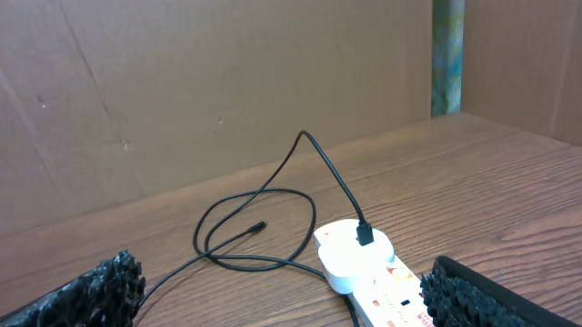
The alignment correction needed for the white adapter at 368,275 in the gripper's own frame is 7.3 centimeters to the right and 13.5 centimeters down.
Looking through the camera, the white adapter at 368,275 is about 26.9 centimeters away.
